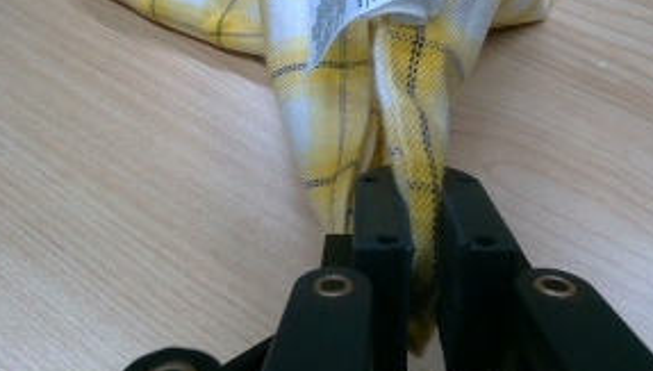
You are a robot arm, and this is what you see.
[request] what depth is the surface at x=592, y=290 at
Roughly is fine.
[reply] about 7 cm
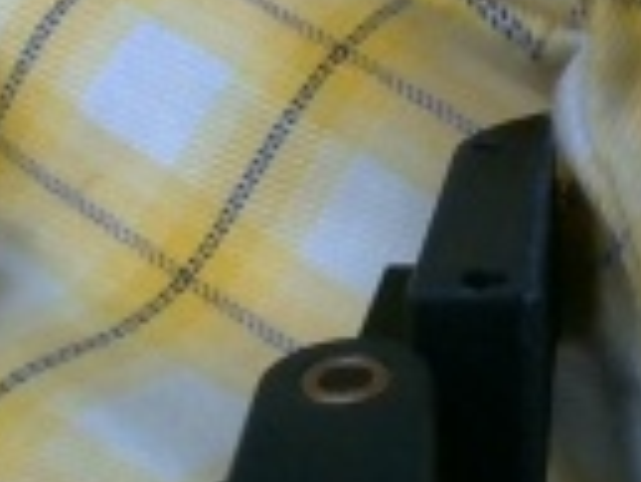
[request] what depth is the surface at x=260, y=17 at
Roughly is fine.
[reply] about 12 cm
